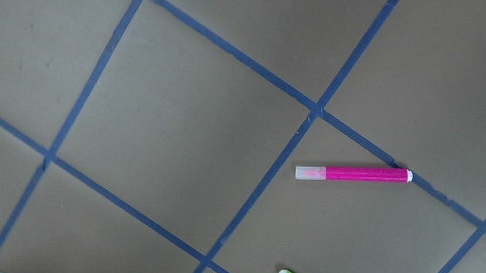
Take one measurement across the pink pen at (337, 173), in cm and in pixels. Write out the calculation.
Real size ≈ 13.2 cm
Opposite edges: (296, 172), (412, 176)
Size in the image = sqrt((412 - 296)^2 + (176 - 172)^2) = 116 px
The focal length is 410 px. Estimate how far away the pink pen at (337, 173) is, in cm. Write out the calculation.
Depth = focal length * real size / size in the image = 410 * 13.2 / 116 = 46.7 cm
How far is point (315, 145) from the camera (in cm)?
47.4
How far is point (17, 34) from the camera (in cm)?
48.1
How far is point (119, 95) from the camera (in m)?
0.485
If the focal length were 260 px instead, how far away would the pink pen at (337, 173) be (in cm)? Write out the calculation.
Depth = focal length * real size / size in the image = 260 * 13.2 / 116 = 29.6 cm
